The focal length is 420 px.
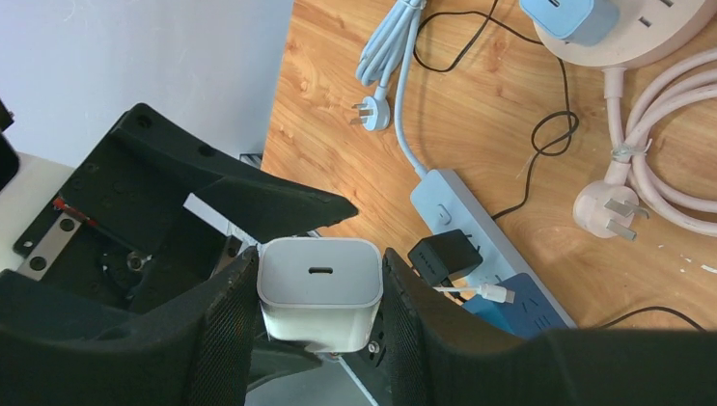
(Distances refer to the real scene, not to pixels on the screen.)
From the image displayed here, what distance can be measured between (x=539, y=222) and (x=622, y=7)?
15.6cm

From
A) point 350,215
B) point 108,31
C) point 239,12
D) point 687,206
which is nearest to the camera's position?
point 350,215

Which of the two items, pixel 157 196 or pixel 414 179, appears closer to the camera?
pixel 157 196

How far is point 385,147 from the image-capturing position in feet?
1.485

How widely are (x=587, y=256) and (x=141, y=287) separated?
0.970 ft

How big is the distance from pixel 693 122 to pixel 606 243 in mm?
92

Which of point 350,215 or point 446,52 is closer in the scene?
point 350,215

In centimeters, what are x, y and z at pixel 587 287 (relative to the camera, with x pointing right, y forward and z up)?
(16.9, 31.3, -6.3)

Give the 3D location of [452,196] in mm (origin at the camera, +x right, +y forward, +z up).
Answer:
(79, 359, 6)

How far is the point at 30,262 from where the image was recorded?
0.549 ft

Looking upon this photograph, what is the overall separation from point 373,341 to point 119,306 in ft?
1.130

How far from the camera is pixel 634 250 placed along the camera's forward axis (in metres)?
0.289

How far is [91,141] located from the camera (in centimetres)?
54.5

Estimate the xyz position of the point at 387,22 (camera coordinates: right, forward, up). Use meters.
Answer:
(0.026, 0.386, 0.168)

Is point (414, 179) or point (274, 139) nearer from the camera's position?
point (414, 179)

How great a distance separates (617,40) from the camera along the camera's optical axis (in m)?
0.258

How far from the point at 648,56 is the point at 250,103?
543mm

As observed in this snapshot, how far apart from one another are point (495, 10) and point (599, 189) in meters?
0.171

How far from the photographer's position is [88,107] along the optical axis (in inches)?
20.52

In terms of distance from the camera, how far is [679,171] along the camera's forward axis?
266mm

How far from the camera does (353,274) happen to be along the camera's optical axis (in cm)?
12.7

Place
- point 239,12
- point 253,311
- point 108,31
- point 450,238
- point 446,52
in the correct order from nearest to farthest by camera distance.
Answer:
point 253,311, point 450,238, point 446,52, point 108,31, point 239,12

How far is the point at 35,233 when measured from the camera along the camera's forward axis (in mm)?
172
